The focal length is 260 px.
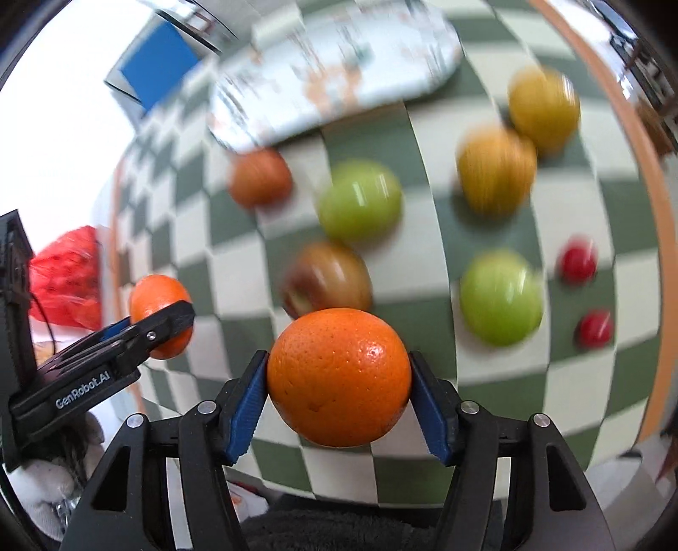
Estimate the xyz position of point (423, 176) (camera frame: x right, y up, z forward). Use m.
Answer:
(0.071, 0.091, 0.192)

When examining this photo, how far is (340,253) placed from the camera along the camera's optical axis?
0.18 meters

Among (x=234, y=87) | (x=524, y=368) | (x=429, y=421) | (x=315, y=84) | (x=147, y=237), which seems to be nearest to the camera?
(x=429, y=421)

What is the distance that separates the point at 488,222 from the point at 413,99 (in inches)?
5.21

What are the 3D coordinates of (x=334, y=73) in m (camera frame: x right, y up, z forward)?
(-0.002, 0.224, 0.206)

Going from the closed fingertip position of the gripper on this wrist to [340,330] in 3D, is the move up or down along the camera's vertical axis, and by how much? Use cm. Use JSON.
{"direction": "up", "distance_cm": 2.1}

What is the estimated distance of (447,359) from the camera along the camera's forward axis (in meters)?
0.19

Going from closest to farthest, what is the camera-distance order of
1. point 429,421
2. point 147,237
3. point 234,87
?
point 429,421, point 234,87, point 147,237

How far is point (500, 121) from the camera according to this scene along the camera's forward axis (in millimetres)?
158

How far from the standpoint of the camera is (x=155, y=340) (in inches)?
4.75

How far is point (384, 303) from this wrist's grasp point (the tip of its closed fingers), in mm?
94

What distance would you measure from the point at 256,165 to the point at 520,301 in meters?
0.23

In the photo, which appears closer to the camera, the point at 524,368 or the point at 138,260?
the point at 524,368

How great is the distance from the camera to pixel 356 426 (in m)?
0.09

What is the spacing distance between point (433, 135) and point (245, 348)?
0.29 meters

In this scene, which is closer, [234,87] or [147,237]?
[234,87]

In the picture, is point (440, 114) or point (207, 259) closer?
point (440, 114)

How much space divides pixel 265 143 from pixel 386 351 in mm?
250

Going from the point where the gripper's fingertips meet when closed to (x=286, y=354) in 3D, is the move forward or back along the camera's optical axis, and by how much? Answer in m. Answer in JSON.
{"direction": "back", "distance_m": 0.035}

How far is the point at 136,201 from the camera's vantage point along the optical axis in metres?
0.39

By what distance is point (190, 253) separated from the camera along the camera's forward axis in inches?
12.18

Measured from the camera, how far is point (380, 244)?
210 millimetres

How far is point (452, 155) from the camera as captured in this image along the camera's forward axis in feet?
0.59

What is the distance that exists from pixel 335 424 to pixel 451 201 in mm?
179

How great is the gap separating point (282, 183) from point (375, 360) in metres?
0.19

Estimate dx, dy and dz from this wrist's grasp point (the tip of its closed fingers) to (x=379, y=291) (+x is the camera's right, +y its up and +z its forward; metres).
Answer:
(0.034, 0.033, 0.083)

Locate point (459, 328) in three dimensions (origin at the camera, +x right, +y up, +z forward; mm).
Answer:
(96, -32, 188)
